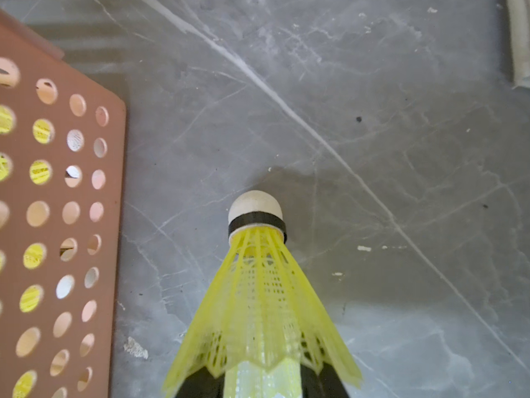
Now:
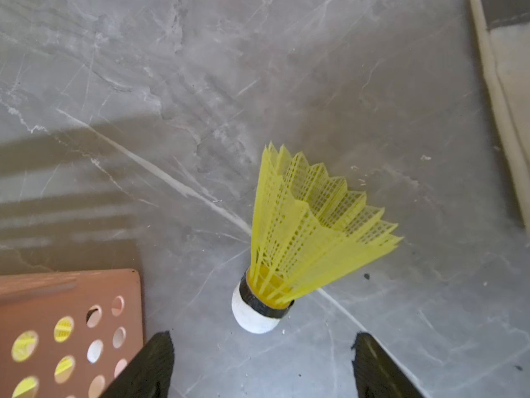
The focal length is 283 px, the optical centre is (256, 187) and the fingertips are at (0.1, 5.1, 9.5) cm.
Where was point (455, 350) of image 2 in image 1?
[431, 189]
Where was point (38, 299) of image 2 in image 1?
[21, 38]
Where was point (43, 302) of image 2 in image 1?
[26, 45]
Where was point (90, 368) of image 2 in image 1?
[69, 152]
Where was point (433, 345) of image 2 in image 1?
[412, 184]
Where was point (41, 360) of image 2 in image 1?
[20, 100]
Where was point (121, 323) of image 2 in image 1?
[103, 135]
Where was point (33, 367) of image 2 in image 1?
[11, 100]
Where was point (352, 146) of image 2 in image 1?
out of view
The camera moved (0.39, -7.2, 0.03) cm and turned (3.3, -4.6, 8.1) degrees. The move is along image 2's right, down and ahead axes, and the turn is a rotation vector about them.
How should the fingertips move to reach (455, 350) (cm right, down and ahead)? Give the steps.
In image 1: (431, 189)
Lens distortion: small
Without the rotation = (431, 189) rotated by (-3.3, 4.6, -8.1) degrees = (464, 178)
Parallax in y = 178 - 350 = -172 px
Pixels from centre = 178 - 187 = -9 px
Depth = (focal length * move down - pixels from centre * move ahead) / parallax = (283 * (-7.2) - (-9) * 0.03) / (-172) = (-2037.6 - (-0.27)) / (-172) = -2037.33 / (-172) = 11.8 cm
Right of the camera: about 8.3 cm
Down from the camera: about 6.3 cm
From the fingertips = (right, down, depth) - fingertips = (8.3, 6.3, 11.8) - (0.1, 5.1, 9.5) = (8.2, 1.2, 2.3) cm
Is that point where the fingertips would close? no
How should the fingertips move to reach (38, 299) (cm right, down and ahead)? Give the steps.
In image 1: (21, 38)
Lens distortion: small, but non-square pixels can throw off triangulation
Estimated depth: about 10.9 cm
Right of the camera: about -8.5 cm
Down from the camera: about 4.0 cm
From the fingertips = (right, down, depth) - fingertips = (-8.5, 4.0, 10.9) - (0.1, 5.1, 9.5) = (-8.6, -1.1, 1.4) cm
Is that point where the fingertips would close? no
